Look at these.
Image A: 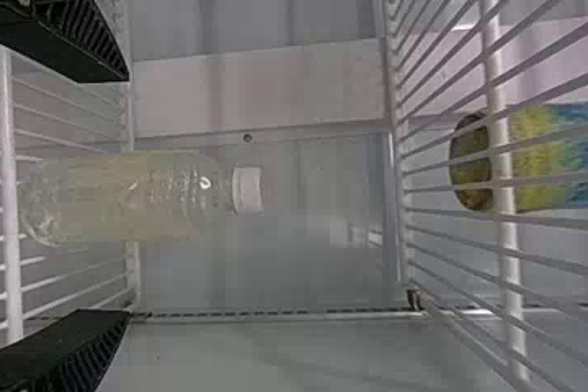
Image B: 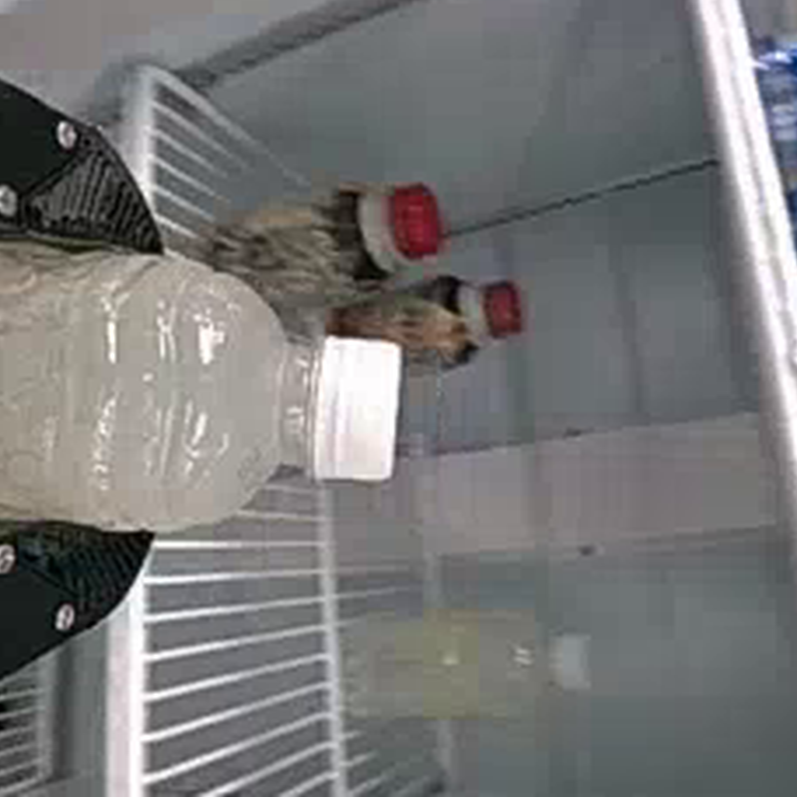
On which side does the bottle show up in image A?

left

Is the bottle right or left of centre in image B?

left

